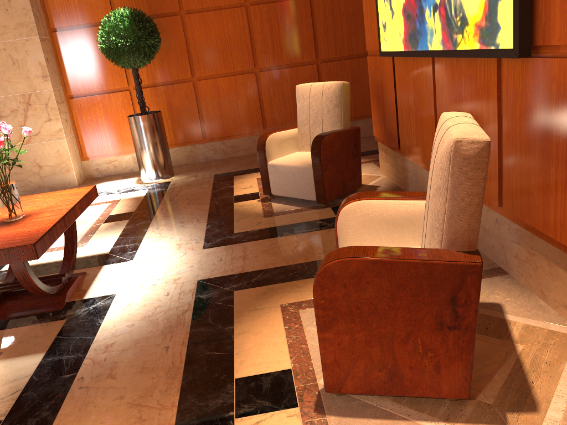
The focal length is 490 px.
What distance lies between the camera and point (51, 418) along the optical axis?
6.51 ft

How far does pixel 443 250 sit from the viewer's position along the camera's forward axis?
1.66m

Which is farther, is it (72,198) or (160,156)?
(160,156)

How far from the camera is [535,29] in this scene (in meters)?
1.99

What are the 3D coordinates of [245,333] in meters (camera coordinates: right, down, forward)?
(-0.19, 0.69, 2.39)

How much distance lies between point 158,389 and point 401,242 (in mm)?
1238

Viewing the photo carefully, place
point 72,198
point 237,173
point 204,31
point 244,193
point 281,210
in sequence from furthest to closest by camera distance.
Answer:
point 204,31 → point 237,173 → point 244,193 → point 281,210 → point 72,198

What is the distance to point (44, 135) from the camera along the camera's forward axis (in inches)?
233

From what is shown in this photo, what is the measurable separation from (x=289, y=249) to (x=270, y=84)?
3511mm

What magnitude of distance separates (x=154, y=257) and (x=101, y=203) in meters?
1.93

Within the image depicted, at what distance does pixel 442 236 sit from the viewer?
1671 millimetres

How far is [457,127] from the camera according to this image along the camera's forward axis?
1680mm

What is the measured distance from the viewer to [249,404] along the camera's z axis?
1904 mm

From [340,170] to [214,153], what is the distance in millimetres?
2840

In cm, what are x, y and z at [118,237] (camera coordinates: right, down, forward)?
(-135, 36, 403)

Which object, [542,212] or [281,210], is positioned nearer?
[542,212]

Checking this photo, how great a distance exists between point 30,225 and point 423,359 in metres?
2.23

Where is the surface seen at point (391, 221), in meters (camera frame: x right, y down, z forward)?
(0.49, 0.13, 2.22)

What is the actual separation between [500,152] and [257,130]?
4309mm

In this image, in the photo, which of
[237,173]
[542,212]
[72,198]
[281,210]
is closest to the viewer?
[542,212]

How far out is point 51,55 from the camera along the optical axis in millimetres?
5920

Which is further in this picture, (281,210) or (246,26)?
(246,26)

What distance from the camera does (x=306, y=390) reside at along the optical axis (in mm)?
1936
